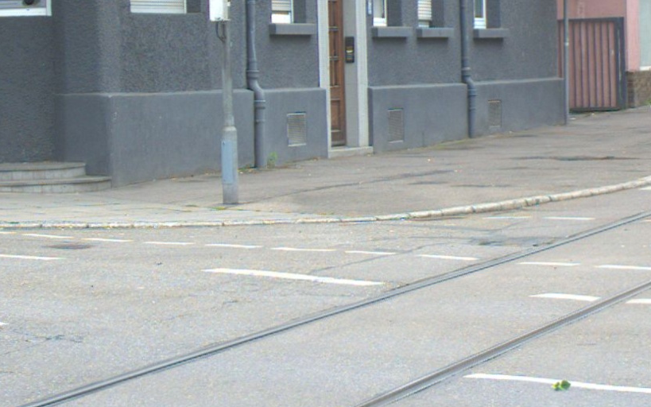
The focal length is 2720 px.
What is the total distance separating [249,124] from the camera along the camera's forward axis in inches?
1071

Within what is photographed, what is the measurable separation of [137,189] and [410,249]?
8107 millimetres

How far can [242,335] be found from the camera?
15.1 meters

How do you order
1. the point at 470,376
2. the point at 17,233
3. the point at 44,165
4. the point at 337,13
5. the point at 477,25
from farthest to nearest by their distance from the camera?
the point at 477,25, the point at 337,13, the point at 44,165, the point at 17,233, the point at 470,376

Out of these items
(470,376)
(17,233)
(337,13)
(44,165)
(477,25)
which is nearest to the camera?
(470,376)

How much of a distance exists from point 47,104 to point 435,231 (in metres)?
7.26

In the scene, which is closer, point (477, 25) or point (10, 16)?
point (10, 16)

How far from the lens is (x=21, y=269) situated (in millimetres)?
18841

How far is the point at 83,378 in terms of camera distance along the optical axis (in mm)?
12900

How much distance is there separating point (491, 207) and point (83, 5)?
17.9 ft

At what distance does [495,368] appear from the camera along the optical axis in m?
13.5

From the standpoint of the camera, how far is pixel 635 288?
17.6m

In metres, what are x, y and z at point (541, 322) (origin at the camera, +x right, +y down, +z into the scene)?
(1.23, 0.67, 15.53)

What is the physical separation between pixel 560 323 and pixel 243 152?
643 inches

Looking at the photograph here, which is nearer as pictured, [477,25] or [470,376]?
[470,376]

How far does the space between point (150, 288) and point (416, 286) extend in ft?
5.79

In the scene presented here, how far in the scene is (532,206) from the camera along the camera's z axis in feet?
87.9

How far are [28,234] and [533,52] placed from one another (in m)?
21.4

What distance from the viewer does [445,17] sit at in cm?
3962

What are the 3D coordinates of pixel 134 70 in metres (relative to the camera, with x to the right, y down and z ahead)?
(-2.04, -1.41, 29.06)

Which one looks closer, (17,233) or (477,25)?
(17,233)

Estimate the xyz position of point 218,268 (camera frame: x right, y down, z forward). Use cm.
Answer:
(-75, 45, 1908)

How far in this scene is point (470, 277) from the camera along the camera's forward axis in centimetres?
1867
